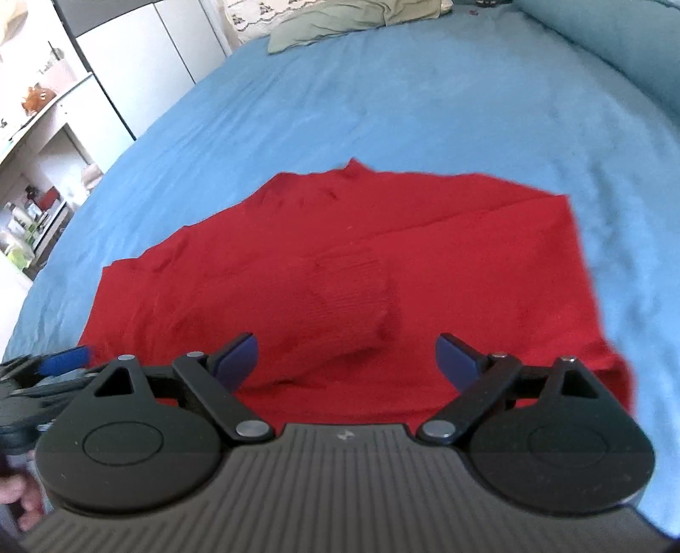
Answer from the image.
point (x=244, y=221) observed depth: 11.6 in
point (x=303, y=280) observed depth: 8.9 in
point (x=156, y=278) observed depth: 11.1 in
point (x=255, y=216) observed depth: 11.6 in
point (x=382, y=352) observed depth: 7.0 in
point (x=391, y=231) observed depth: 9.3 in
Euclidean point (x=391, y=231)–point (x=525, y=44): 23.5 in
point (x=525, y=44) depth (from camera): 17.8 in
